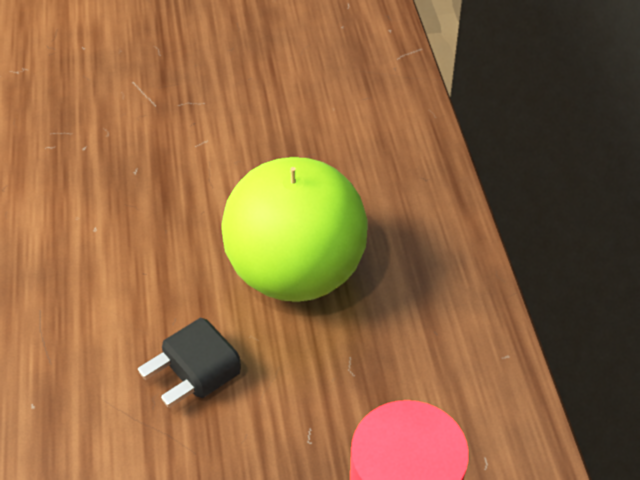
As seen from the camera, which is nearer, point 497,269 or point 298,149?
point 497,269

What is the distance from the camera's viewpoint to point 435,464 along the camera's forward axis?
0.27 meters

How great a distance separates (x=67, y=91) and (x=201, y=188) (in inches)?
5.25

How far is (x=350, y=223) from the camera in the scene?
553mm

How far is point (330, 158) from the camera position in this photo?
2.190 ft

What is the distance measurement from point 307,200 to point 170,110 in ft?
0.62

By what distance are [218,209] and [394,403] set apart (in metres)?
0.37

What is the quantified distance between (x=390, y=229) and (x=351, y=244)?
78 millimetres

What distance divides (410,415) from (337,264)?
278mm

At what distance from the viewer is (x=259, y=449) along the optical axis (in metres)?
0.53

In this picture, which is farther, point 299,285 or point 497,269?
point 497,269

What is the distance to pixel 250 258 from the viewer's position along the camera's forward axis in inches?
21.68

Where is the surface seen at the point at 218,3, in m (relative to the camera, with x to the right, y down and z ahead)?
(-0.075, -0.174, 0.774)

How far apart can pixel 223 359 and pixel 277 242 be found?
0.219ft

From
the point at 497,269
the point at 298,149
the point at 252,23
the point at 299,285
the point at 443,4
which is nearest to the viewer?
the point at 299,285

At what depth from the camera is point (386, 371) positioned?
22.12 inches

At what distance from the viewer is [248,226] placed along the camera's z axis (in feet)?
1.80

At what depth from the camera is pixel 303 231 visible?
540 millimetres

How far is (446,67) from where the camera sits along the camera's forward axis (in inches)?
82.44

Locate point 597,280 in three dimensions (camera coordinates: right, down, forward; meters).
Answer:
(0.348, 0.051, 1.316)

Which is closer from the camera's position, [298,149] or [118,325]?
[118,325]

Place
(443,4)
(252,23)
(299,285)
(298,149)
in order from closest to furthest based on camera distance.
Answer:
(299,285), (298,149), (252,23), (443,4)

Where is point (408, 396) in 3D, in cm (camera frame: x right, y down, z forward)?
(4.6, 8.2, 55.1)
